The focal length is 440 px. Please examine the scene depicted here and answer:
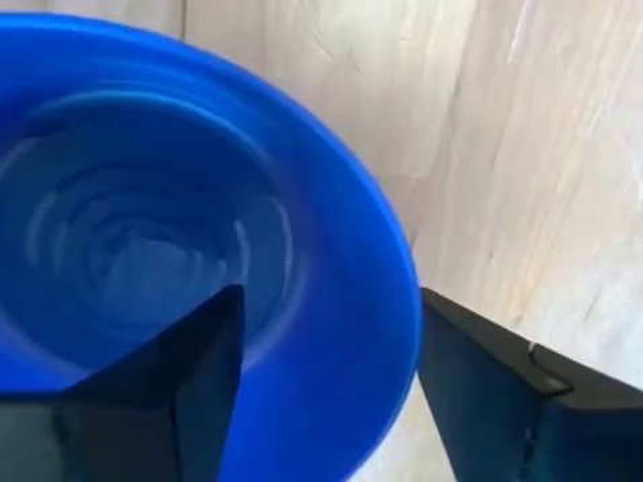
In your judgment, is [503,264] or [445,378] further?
[503,264]

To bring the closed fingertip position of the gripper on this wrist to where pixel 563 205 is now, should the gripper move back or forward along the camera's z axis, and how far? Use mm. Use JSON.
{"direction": "forward", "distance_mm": 30}

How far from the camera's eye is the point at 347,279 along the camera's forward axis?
103 mm

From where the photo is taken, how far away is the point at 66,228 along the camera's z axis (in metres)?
0.116

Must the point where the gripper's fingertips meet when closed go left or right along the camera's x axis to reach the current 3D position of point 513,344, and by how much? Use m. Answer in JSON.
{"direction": "right", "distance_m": 0.030}

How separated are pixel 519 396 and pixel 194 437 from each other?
5.0 cm

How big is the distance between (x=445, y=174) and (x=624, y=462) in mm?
93

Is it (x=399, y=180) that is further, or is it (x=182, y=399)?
(x=399, y=180)

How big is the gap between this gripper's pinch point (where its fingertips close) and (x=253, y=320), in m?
0.034

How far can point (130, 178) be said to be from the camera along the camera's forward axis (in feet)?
0.373

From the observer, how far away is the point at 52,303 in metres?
0.122

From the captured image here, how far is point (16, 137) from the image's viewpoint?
0.336ft

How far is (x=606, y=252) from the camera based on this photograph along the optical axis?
14.7cm

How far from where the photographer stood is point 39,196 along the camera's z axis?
0.368ft

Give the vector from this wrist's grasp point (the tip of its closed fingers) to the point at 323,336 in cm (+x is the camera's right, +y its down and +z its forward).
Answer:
(-0.3, 0.6, 0.1)

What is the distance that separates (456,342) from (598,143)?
0.294ft

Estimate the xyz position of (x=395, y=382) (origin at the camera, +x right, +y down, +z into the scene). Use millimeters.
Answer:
(15, 29, 90)

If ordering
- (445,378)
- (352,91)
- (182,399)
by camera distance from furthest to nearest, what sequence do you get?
(352,91)
(445,378)
(182,399)

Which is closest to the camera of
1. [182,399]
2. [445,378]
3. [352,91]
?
[182,399]

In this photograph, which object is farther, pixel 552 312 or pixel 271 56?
pixel 552 312

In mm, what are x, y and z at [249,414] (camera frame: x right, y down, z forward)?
(-19, 46, 113)

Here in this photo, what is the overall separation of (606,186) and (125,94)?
14.3 centimetres

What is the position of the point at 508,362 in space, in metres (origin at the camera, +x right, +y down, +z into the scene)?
(0.029, 0.019, 0.070)

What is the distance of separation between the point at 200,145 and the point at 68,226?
44mm

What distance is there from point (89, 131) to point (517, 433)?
11.3 centimetres

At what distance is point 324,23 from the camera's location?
0.373ft

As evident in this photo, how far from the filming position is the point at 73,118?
10.4 centimetres
